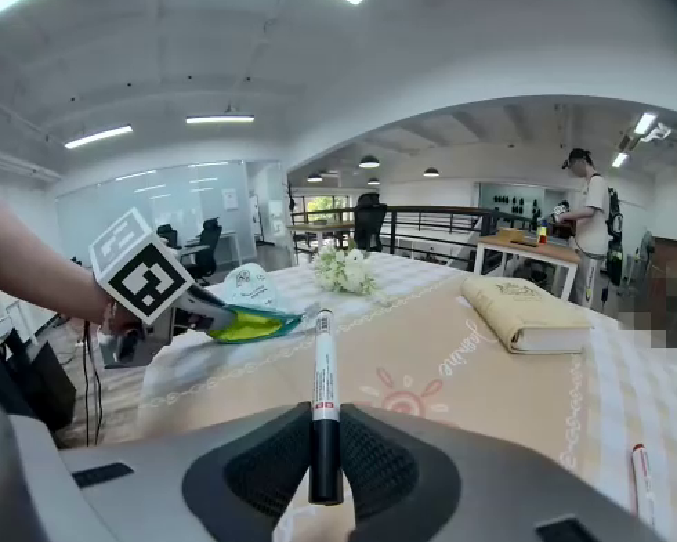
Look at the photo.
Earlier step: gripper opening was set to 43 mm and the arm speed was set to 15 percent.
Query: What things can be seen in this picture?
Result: There are markers, a book, white flowers, a checked tablecloth, office chairs, a railing, ceiling lights and a person in a cap.
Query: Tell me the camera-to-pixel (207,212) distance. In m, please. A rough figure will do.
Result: I'd estimate 4.2 m.
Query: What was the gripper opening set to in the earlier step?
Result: 43 mm
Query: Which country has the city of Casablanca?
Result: Morocco
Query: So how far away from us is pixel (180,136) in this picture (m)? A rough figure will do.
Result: Its depth is about 3.6 m.
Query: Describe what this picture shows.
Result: A gripper holds an object upright over a decorated table in a bright, open workspace, while someone's arm reaches in from the left with another device and another person stands in the background.
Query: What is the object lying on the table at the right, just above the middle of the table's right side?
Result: A thick book with a yellowish cover
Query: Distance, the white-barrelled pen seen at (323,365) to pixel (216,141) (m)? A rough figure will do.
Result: They're about 5.6 m apart.
